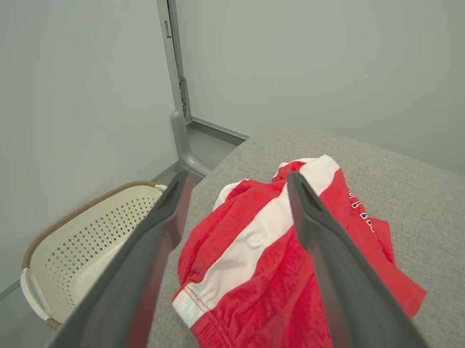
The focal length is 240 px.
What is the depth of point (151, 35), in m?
0.499
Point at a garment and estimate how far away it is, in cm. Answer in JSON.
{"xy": [246, 301], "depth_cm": 16.5}
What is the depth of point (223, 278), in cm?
17.6
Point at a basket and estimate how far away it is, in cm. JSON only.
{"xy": [71, 252], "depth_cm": 53.6}
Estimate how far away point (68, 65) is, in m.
0.405
